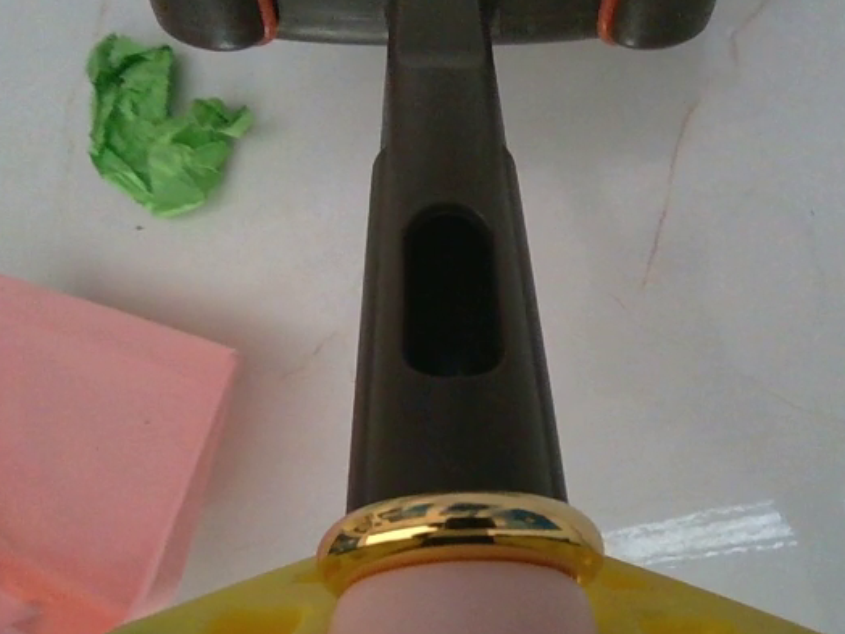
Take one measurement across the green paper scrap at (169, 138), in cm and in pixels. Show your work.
Physical span ≈ 7.1 cm
Edges: (87, 74), (222, 179)
Span in the image = √((222 - 87)² + (179 - 74)²) = 171 px
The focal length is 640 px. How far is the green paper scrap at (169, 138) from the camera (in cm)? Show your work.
Depth = focal length · physical span / span in the image = 640 · 7.1 / 171 = 26.6 cm
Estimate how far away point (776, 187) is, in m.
0.21
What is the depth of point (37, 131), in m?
0.30
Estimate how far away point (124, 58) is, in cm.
25.9
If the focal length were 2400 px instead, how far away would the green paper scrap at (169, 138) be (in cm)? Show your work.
Depth = focal length · physical span / span in the image = 2400 · 7.1 / 171 = 99.6 cm
